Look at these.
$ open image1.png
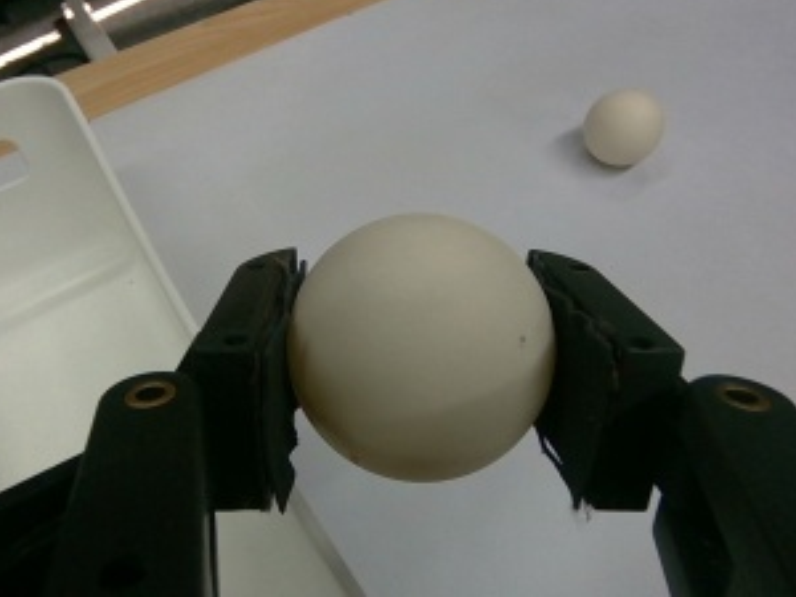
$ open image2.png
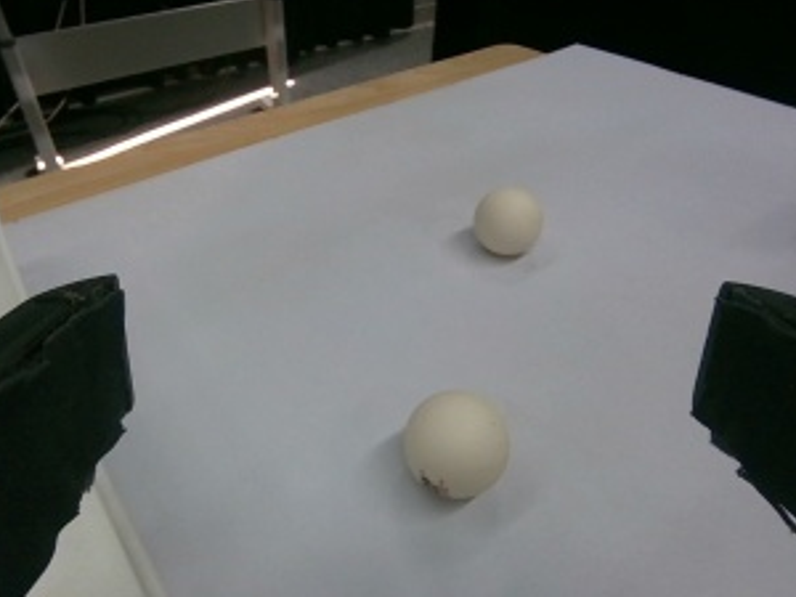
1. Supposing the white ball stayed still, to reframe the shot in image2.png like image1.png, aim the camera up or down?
Down
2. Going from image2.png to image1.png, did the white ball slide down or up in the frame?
Up
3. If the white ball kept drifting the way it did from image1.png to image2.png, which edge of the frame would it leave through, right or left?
Left
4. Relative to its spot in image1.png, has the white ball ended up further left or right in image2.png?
Left
